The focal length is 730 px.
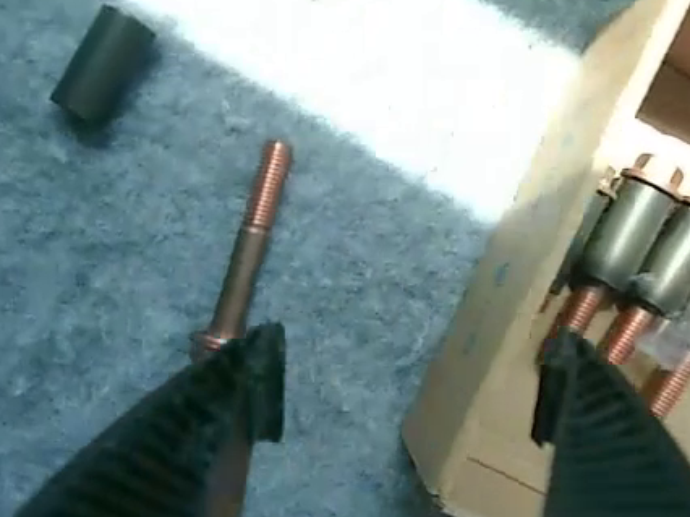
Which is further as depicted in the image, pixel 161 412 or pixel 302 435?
pixel 302 435

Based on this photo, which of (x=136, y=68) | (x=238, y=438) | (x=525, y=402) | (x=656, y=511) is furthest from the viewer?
(x=525, y=402)

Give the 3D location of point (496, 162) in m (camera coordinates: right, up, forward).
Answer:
(0.050, 0.031, 0.237)

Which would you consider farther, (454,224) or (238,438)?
(454,224)

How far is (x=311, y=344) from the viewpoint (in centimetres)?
23.8

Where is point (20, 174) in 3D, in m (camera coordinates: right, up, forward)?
(-0.100, 0.026, 0.224)

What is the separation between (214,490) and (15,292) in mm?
159

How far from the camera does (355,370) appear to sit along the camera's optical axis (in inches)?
9.44

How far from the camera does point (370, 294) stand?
238 mm

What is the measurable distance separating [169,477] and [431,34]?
7.01 inches

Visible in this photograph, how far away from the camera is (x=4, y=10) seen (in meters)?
0.219

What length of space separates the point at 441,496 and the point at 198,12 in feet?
0.519

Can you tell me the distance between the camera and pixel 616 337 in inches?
9.28

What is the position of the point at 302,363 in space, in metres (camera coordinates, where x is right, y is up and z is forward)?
(-0.014, -0.034, 0.238)

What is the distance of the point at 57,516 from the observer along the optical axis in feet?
0.273

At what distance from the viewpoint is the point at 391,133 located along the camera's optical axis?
0.233 meters

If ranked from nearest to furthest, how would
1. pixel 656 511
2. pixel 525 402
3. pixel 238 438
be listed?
pixel 656 511
pixel 238 438
pixel 525 402

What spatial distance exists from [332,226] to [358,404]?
0.059 meters

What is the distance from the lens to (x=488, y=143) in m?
0.237

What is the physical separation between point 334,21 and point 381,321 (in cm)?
9.8

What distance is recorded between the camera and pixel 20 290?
22.8cm

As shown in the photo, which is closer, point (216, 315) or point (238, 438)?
point (238, 438)

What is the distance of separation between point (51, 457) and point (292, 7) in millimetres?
161
